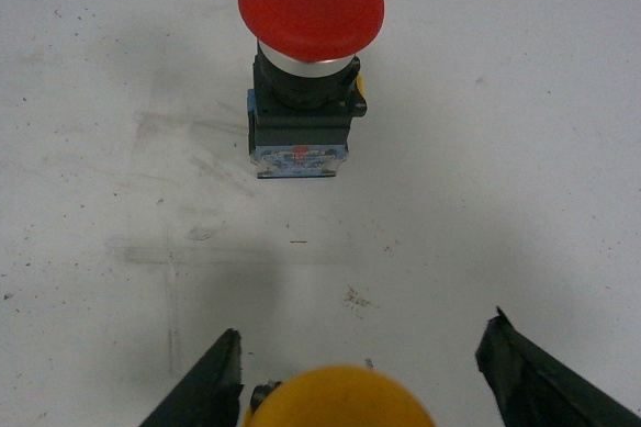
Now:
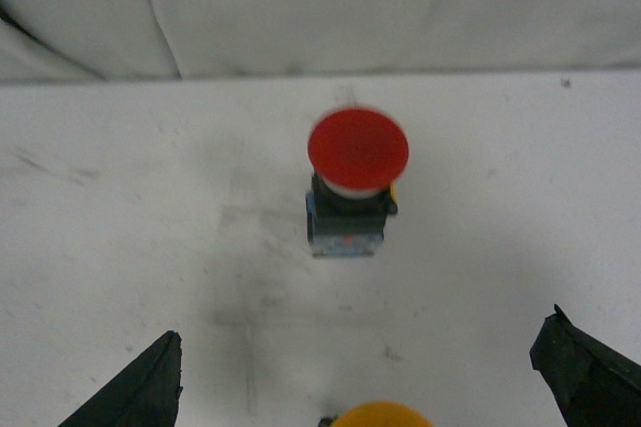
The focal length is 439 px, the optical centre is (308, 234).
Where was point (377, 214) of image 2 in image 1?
[339, 113]
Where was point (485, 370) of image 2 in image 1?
[471, 315]
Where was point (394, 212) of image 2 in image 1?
[362, 112]
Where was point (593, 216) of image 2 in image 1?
[595, 135]
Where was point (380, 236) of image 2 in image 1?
[343, 149]
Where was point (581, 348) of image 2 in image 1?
on the gripper
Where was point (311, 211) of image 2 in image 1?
[252, 111]
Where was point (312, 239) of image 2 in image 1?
[254, 151]
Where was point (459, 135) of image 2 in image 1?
[441, 35]
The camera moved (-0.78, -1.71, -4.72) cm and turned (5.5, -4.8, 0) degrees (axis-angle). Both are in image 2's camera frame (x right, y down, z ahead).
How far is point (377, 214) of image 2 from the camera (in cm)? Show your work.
In image 1: (339, 113)
Lens distortion: small
Without the rotation = (339, 113) rotated by (-5.5, 4.8, 0) degrees = (375, 156)
Disparity in y = 156 - 214 = -58 px
Pixels from centre = 156 - 234 = -78 px
Depth = (focal length × move down - pixels from centre × move ahead) / disparity = (439 × (-1.71) - (-78) × (-4.72)) / (-58) = (-750.69 - 368.16) / (-58) = -1118.85 / (-58) = 19.3 cm
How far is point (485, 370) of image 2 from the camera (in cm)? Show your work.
In image 1: (471, 315)
Lens distortion: small
Without the rotation = (471, 315) rotated by (-5.5, 4.8, 0) degrees = (519, 363)
Disparity in x = 519 - 485 = 34 px
Pixels from centre = 519 - 308 = 211 px
Depth = (focal length × move right - pixels from centre × move ahead) / disparity = (439 × (-0.78) - 211 × (-4.72)) / 34 = (-342.42 - (-995.92)) / 34 = 653.5 / 34 = 19.2 cm
